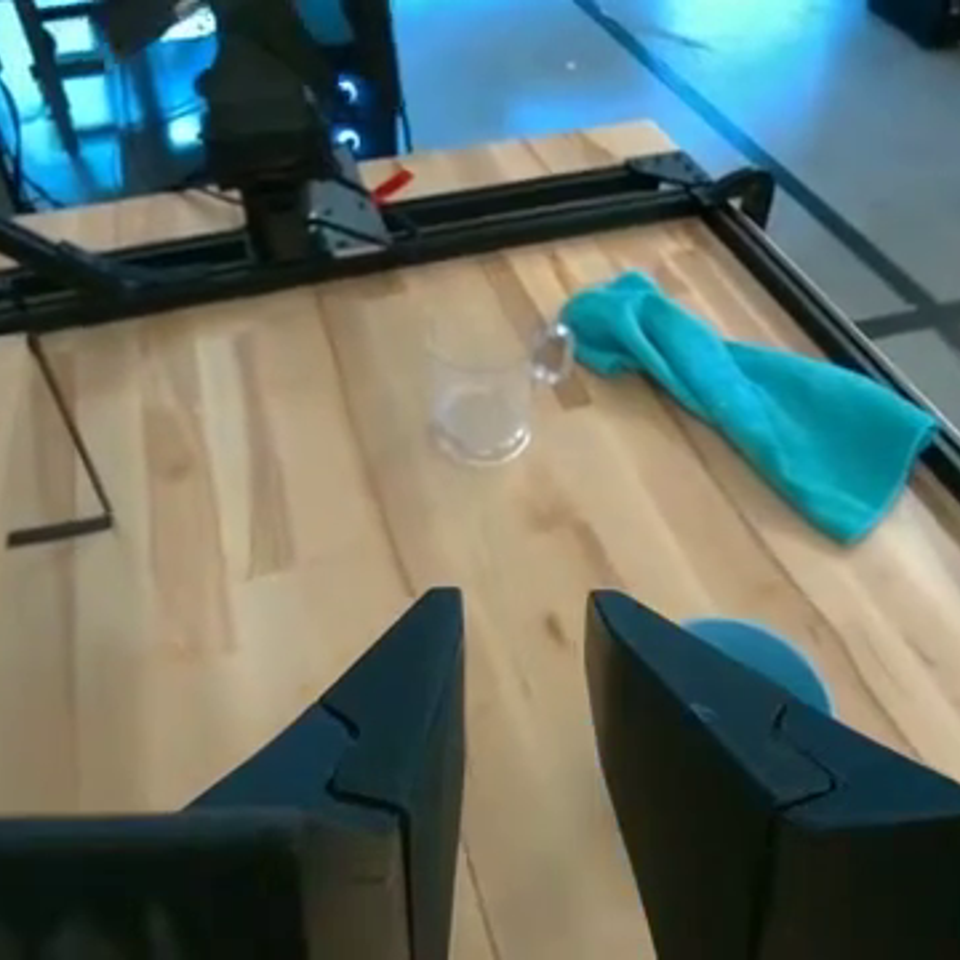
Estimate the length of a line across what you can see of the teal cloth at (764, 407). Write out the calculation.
Physical size ≈ 26.7 cm
Endpoints: (573, 296), (903, 488)
Apparent size = √((903 − 573)² + (488 − 296)²) = 382 px
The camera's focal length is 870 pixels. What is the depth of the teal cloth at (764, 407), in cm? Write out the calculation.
Depth = focal length × physical size / apparent size = 870 × 26.7 / 382 = 60.8 cm
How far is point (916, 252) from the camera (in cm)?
217.8
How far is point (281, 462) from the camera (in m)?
0.578
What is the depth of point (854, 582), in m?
0.508
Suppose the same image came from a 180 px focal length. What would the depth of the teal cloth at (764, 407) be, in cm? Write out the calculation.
Depth = focal length × physical size / apparent size = 180 × 26.7 / 382 = 12.6 cm
